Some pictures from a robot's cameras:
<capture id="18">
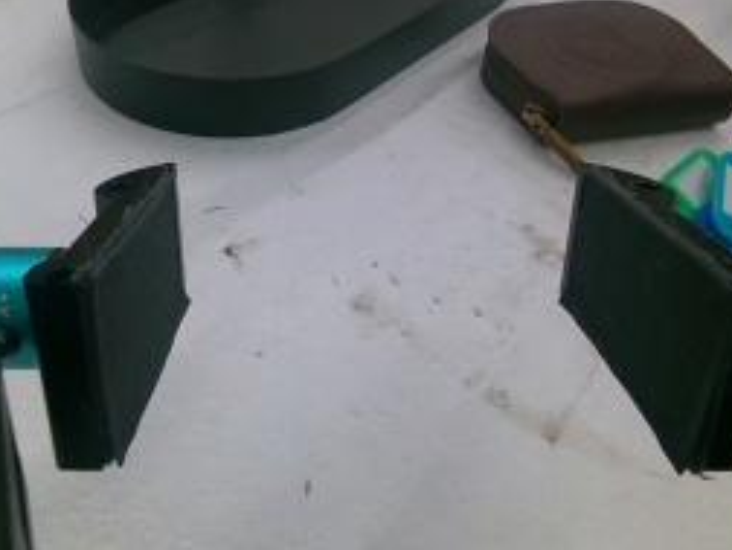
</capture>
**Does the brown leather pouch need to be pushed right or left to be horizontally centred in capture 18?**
left

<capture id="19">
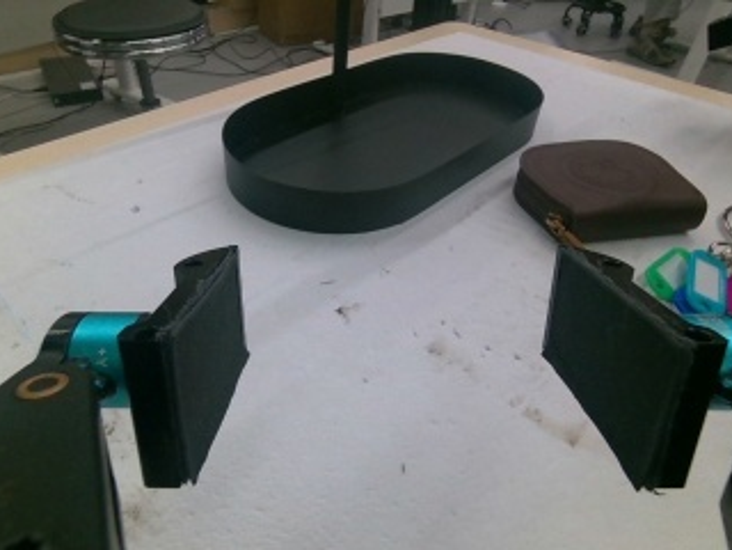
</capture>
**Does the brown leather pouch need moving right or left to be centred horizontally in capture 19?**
left

